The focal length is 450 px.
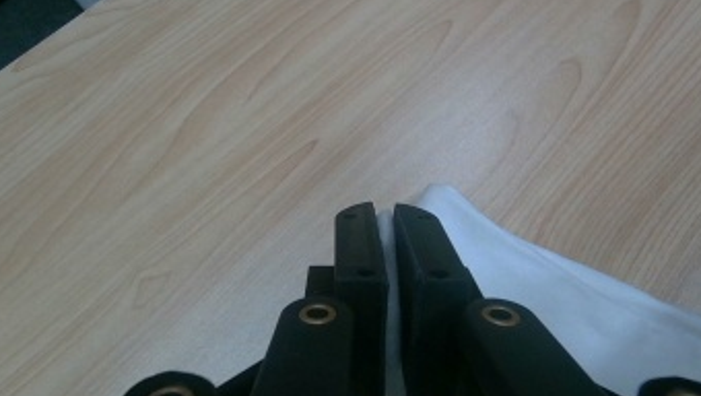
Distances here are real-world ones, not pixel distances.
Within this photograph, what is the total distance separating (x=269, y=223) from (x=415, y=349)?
0.443 ft

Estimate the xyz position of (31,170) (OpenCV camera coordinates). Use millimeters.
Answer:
(-172, -15, 236)

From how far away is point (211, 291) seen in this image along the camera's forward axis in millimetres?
192

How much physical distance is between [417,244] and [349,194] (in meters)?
0.118

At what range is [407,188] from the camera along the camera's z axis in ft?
0.660

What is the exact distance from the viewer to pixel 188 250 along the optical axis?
202 millimetres

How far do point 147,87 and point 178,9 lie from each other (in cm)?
6.0

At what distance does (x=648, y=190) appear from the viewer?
18.6 centimetres

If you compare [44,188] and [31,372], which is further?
[44,188]

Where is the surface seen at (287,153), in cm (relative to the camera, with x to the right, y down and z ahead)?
(-3.1, -2.1, 21.8)

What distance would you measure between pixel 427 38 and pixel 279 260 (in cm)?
13.9

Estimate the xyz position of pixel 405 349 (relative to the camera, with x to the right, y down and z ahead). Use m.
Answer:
(0.010, 0.028, 0.082)

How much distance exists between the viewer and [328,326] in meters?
0.067

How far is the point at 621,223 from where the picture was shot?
0.595 ft

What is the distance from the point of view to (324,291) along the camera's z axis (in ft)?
0.276

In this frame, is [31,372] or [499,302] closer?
[499,302]

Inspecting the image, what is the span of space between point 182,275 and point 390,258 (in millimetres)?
133

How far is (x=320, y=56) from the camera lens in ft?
0.793

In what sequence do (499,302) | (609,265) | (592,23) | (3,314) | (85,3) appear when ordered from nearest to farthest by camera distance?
(499,302), (609,265), (3,314), (592,23), (85,3)

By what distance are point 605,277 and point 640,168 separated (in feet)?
0.173

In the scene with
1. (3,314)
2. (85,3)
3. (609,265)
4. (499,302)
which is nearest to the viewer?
(499,302)

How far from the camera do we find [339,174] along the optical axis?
0.685ft

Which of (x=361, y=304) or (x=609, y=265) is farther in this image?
(x=609, y=265)
